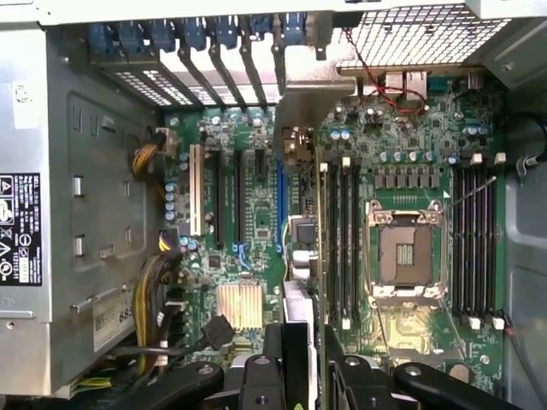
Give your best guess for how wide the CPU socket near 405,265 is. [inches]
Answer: 2.9 in
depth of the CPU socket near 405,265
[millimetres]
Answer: 315 mm
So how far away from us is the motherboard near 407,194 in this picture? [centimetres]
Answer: 31.5 cm
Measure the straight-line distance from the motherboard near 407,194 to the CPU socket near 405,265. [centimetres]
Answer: 6.7 cm
